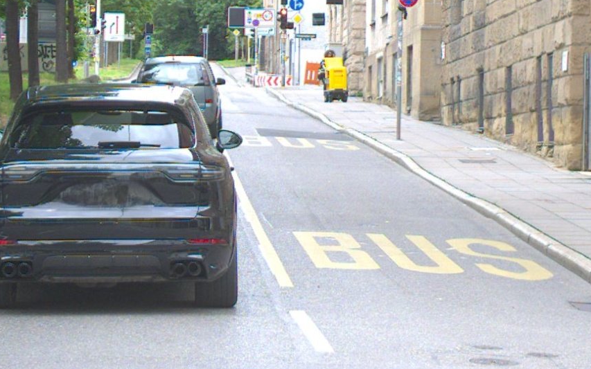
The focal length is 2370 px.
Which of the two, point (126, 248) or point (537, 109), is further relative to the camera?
point (537, 109)

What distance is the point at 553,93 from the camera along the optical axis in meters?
41.2

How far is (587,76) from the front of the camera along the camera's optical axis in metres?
37.7

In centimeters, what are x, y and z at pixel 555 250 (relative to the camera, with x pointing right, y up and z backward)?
(271, -69, -2495)

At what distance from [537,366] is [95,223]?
3348 millimetres

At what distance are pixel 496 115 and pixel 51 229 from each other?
32.9 metres

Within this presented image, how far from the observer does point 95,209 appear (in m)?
16.3

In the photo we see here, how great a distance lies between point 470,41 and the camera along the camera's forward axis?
175 ft

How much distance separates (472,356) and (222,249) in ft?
7.13

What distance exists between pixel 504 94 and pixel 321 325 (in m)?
32.0

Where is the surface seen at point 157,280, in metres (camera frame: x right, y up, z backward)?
(-0.96, -0.67, -16.59)

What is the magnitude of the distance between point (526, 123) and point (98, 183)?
94.0 feet

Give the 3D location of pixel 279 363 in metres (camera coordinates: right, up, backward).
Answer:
(-0.10, -1.06, -14.23)

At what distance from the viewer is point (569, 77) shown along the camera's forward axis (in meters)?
39.6

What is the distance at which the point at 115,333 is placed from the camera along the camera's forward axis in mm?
15874

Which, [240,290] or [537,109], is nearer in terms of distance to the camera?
[240,290]

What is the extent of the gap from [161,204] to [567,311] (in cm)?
449

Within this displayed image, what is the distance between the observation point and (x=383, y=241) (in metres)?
24.9

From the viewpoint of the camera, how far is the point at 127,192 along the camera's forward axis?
54.2ft

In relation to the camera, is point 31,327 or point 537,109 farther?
point 537,109

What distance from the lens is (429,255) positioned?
23.8 meters
